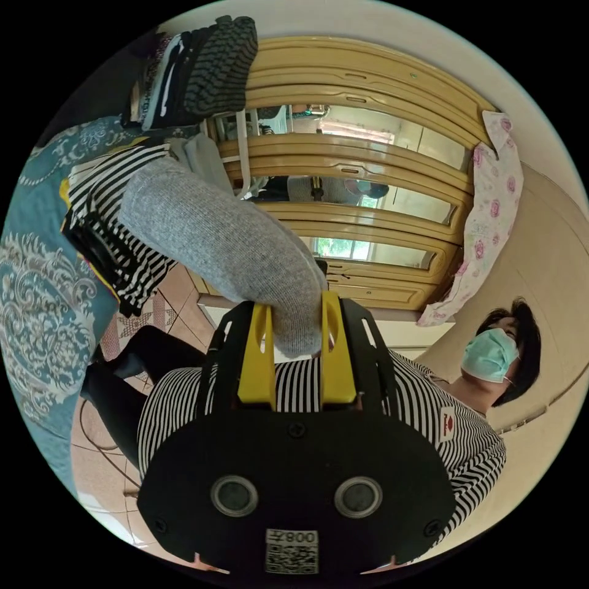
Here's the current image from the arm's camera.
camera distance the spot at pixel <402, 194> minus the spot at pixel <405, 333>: -1035 millimetres
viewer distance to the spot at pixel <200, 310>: 1912 millimetres
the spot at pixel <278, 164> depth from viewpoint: 794 millimetres
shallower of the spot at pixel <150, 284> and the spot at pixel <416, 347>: The spot at pixel <150, 284>
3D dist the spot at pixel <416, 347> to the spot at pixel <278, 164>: 2736 millimetres
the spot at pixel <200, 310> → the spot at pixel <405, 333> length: 2511 millimetres
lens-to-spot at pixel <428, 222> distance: 873 millimetres
